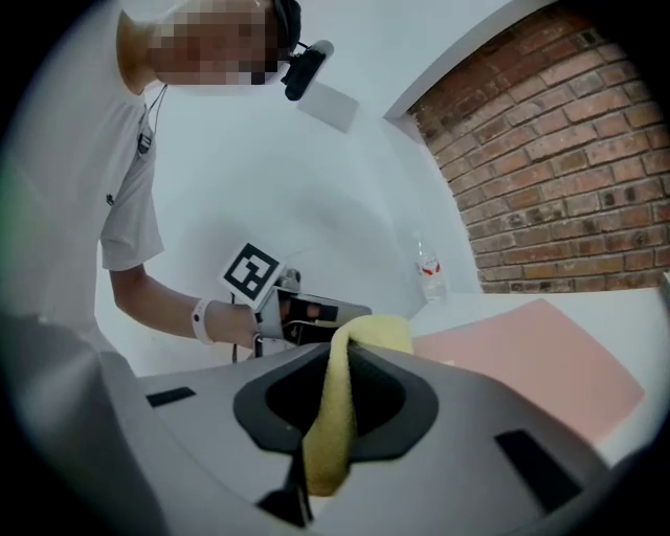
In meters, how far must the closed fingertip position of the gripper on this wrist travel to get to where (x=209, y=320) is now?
0.154

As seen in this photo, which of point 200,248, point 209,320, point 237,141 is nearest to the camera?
point 209,320

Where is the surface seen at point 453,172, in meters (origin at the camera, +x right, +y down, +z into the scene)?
(0.419, -0.340, 0.448)

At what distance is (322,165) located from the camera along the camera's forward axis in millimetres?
498

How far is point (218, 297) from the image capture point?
34.3cm

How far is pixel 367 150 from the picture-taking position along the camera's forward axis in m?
0.507

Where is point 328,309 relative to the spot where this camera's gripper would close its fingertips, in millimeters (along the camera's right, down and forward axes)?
(-4, -2, 77)

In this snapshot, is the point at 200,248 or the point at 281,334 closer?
the point at 281,334

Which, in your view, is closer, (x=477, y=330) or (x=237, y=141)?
(x=477, y=330)

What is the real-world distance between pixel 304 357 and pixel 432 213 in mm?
547

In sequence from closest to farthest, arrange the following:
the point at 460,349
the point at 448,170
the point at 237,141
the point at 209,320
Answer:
1. the point at 209,320
2. the point at 460,349
3. the point at 237,141
4. the point at 448,170

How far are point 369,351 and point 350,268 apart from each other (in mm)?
407

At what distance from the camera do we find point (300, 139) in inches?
18.82

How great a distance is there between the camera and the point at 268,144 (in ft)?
1.418

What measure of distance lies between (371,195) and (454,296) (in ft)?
1.483

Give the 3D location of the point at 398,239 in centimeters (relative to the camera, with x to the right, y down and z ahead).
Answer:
(22.8, -10.2, 57.3)

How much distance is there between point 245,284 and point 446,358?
290mm

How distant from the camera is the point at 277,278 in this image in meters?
0.180

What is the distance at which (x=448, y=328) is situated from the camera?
12.52 inches

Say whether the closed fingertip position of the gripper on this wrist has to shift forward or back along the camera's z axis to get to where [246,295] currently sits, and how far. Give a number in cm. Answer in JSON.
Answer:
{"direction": "forward", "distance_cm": 4.6}

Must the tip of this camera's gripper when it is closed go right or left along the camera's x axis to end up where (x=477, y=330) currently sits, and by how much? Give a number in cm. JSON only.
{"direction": "right", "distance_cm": 24.0}

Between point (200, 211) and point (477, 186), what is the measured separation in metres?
0.863

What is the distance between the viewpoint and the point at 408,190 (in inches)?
17.61

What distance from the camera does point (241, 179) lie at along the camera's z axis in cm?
39.3

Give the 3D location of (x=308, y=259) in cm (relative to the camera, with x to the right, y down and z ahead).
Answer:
(-8.4, -2.0, 44.5)

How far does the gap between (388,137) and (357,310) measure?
1.830 feet

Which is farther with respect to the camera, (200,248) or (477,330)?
(200,248)
